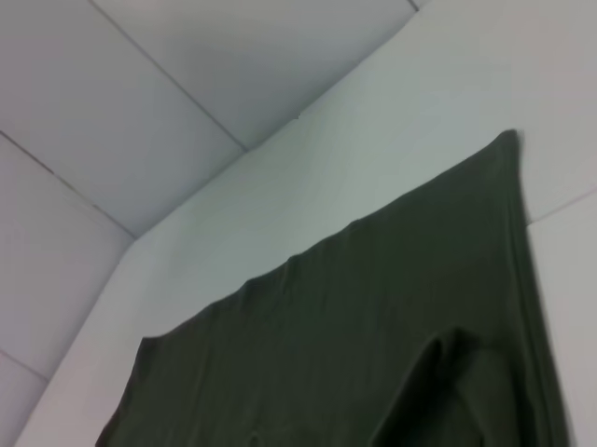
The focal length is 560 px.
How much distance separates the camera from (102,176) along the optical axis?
1174mm

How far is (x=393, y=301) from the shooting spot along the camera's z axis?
0.42m

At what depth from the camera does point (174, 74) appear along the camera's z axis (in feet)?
3.29

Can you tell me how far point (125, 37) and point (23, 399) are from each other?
2.092ft

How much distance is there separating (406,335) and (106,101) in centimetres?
86.1

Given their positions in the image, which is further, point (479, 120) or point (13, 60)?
point (13, 60)

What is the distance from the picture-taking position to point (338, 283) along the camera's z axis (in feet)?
1.62

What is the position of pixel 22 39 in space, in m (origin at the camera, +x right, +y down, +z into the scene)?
(-0.494, -0.326, 1.002)

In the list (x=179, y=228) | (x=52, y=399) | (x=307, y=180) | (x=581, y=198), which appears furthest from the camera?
(x=179, y=228)

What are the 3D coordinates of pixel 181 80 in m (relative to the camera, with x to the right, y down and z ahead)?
(-0.218, -0.256, 1.007)

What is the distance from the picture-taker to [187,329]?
68.1 centimetres

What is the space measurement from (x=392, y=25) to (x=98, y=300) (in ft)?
2.49

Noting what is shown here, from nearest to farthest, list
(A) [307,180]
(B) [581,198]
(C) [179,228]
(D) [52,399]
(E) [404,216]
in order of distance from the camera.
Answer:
(B) [581,198]
(E) [404,216]
(A) [307,180]
(D) [52,399]
(C) [179,228]

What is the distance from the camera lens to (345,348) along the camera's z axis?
16.54 inches

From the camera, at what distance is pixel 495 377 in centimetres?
29.3

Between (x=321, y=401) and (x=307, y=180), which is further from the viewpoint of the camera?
(x=307, y=180)

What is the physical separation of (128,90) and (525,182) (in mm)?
821

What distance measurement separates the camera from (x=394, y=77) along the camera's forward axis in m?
0.76

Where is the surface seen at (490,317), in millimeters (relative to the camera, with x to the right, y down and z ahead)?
(110, 55, 337)

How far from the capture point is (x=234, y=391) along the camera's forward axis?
498 millimetres

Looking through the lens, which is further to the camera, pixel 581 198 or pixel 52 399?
pixel 52 399

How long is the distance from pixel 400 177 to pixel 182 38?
1.880 ft

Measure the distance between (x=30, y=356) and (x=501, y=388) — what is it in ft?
3.07
